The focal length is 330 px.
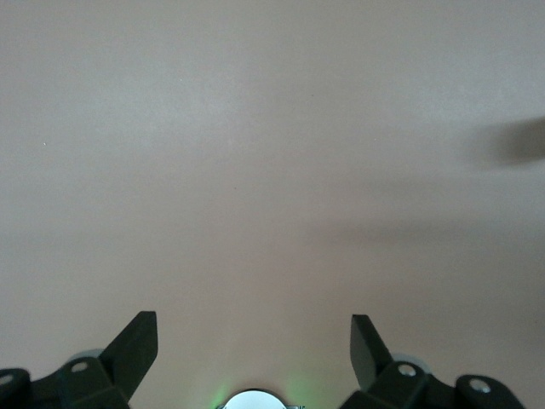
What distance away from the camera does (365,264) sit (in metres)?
0.65

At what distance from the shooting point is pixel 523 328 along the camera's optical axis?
665 millimetres

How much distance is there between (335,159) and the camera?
0.61m

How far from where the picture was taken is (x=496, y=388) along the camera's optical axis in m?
0.09

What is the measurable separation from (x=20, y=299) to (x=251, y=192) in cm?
53.9

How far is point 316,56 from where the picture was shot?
571mm

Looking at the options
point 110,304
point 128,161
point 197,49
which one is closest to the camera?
point 197,49

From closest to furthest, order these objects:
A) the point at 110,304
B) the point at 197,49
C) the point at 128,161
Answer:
the point at 197,49, the point at 128,161, the point at 110,304

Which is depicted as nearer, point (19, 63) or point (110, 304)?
point (19, 63)

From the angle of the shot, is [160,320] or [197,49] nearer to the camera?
[197,49]

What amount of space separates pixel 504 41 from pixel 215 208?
1.914 ft

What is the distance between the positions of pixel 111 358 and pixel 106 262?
0.62 meters

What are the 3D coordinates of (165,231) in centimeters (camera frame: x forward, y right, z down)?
(64.3, -21.4, 4.5)

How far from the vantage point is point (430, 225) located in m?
0.63

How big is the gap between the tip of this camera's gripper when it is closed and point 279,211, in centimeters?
46.8

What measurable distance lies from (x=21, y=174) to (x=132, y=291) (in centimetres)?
30.9

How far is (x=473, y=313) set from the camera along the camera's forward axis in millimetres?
662

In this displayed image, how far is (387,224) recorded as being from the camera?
62.8cm

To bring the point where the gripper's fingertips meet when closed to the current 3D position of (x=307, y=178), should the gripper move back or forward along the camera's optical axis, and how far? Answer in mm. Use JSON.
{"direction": "forward", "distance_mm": 451}

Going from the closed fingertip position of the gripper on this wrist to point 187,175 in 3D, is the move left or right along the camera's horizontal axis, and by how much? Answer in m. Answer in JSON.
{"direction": "left", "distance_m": 0.154}

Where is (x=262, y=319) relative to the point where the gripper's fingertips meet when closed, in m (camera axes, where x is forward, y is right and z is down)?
(0.513, -0.015, 0.167)

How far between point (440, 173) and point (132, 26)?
1.997ft

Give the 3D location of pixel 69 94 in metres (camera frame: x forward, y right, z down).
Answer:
(0.594, -0.374, -0.207)

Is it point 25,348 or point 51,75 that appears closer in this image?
point 51,75

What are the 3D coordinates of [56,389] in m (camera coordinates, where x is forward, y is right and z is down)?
(0.098, -0.066, 0.055)

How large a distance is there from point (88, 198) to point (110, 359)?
23.79 inches

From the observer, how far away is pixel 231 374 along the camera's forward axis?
2.315 ft
